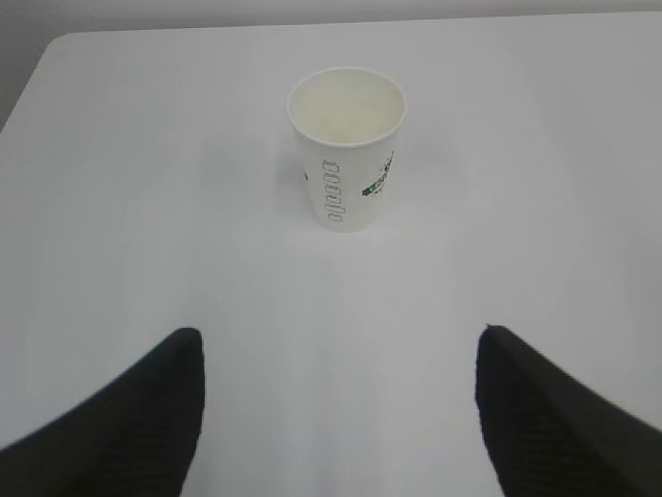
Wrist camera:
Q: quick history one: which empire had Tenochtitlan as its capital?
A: The Aztec Empire
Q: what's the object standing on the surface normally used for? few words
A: Holding drinks
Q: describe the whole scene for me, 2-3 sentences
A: A single white cup with dark printed markings on its side stands upright on a plain, light grey surface. Two dark, blurry gripper fingers reach in from the lower left and lower right corners. The rest of the surface is clear.
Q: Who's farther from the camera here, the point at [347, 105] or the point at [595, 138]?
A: The point at [595, 138].
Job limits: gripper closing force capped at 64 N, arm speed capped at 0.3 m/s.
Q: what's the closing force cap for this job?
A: The gripper closing force is capped at 64 N.
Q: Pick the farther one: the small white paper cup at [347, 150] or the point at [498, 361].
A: The small white paper cup at [347, 150].
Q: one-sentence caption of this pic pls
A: A white cup with dark markings stands on a pale surface, with two dark gripper fingers in the foreground.
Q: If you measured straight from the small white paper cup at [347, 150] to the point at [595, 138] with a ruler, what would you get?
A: 11.4 inches.
